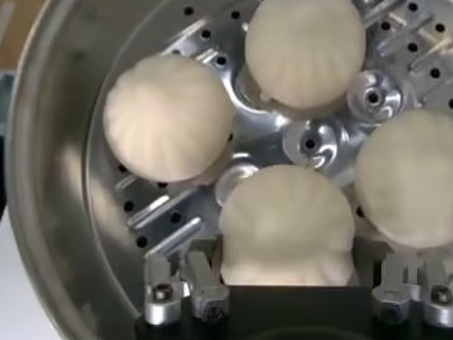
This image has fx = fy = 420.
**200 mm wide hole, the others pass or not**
yes

